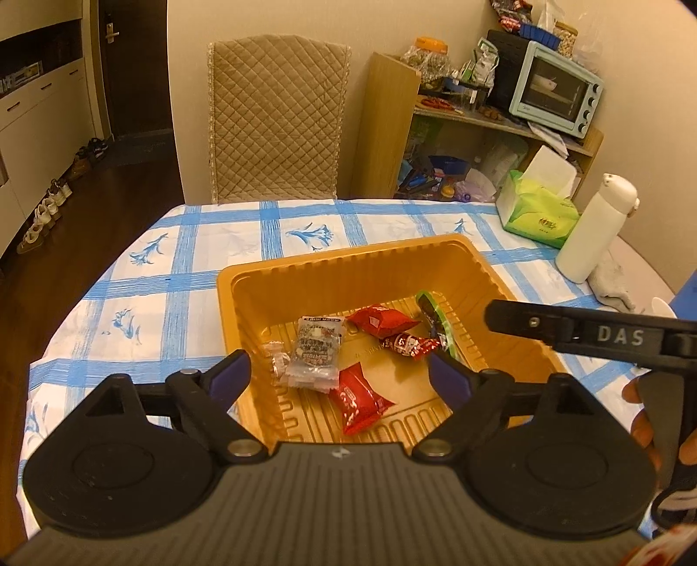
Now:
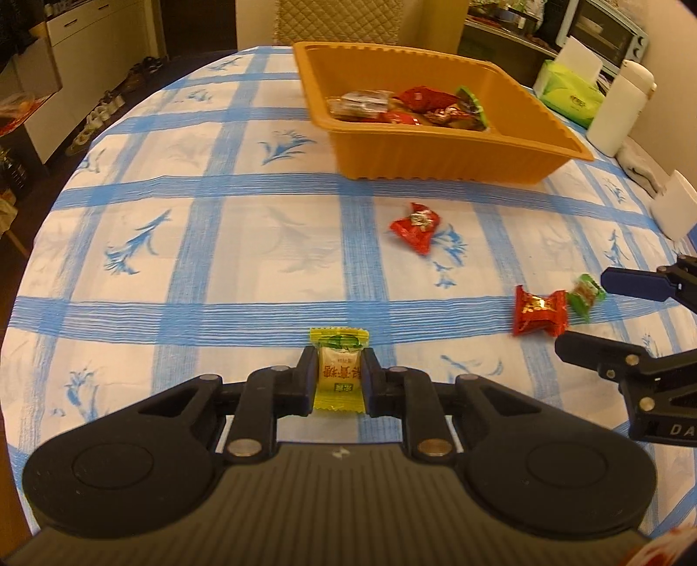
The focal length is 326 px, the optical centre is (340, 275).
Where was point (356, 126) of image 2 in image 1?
hidden
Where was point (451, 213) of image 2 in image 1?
hidden
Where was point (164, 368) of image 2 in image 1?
out of view
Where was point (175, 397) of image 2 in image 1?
on the gripper
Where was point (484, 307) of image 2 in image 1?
out of view
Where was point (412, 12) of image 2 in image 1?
[355, 93]
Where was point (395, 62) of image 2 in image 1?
[343, 273]
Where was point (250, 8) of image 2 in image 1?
[185, 102]
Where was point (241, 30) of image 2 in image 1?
[177, 127]
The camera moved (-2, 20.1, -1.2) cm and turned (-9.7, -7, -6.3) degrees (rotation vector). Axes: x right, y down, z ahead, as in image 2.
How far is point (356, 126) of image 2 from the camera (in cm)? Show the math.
Match in image 1: hidden, so can't triangulate
Depth by eye ≈ 19.0 cm
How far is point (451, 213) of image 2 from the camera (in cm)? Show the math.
Match in image 1: hidden, so can't triangulate
Depth by eye ≈ 25.0 cm
